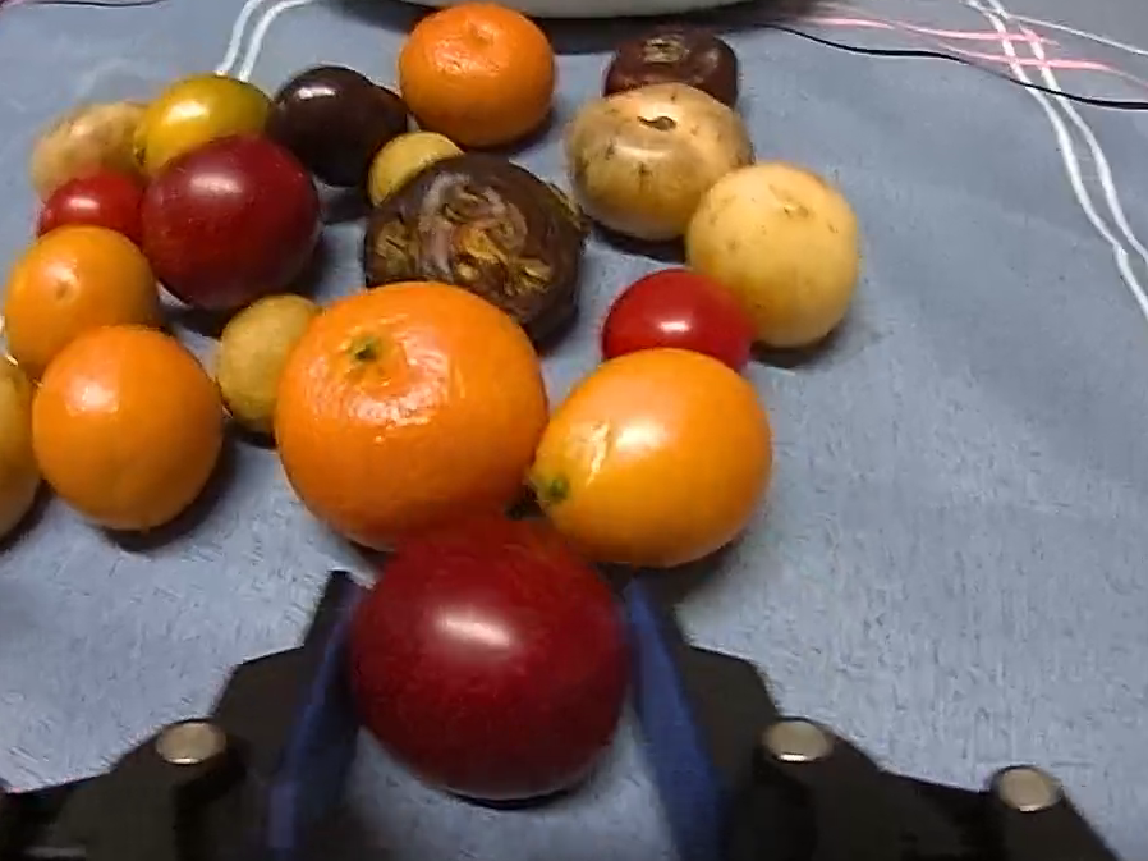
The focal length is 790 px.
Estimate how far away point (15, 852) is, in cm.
5.8
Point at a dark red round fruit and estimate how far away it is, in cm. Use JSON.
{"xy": [491, 664], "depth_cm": 9.0}
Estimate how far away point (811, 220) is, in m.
0.144
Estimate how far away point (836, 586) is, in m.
0.125
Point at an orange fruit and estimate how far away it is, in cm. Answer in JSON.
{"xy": [413, 393], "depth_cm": 11.3}
